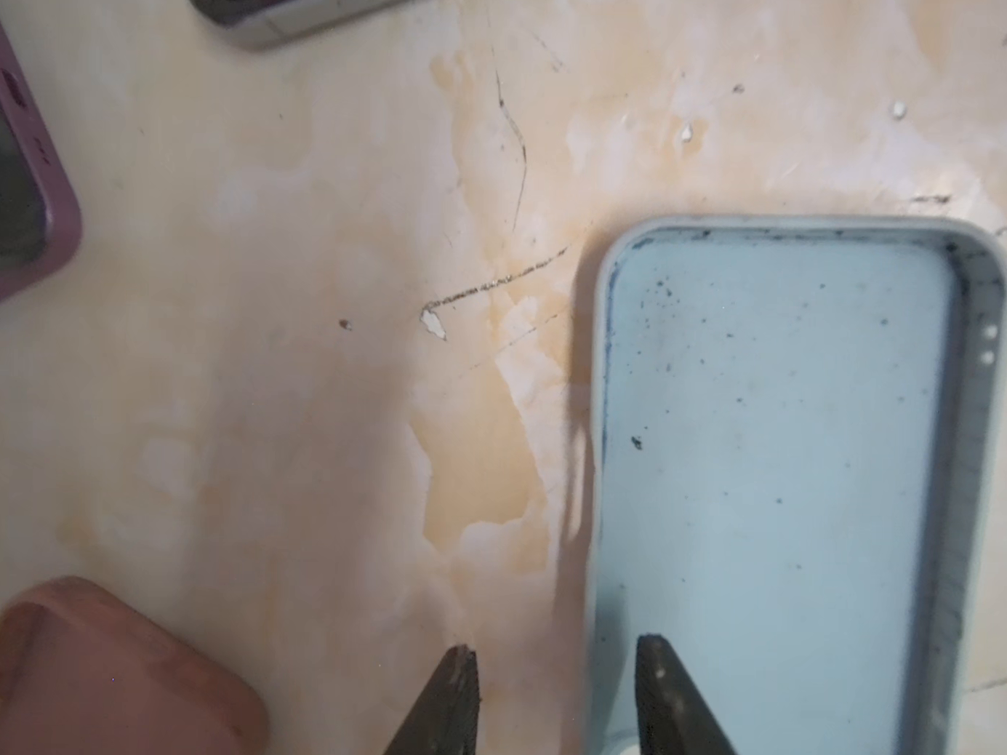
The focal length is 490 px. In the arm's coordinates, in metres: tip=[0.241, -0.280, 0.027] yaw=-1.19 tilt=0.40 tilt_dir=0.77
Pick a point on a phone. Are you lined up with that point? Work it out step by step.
Phone: pixel (265, 12)
Going straight down, the gripper lands at: (562, 620)
Error right in the image ≈ -0.059 m
Error up in the image ≈ 0.123 m
Image right, in the arm's axes = (cos(yaw), sin(yaw)) = (cos(-1.19), sin(-1.19)) = (0.372, -0.928)
Image up, in the arm's axes = (-sin(yaw), cos(yaw)) = (0.928, 0.372)
Move = error right × image right + error up × image up = -0.059 × (0.372, -0.928) + 0.123 × (0.928, 0.372) = (0.092, 0.101) m
New position = tip + move = (0.241, -0.280) + (0.092, 0.101) = (0.333, -0.179) m
Distance to move = √(0.092² + 0.101²) = 0.137 m
Lined up (within 0.02 m)? 0.137 ≥ 0.02, so no
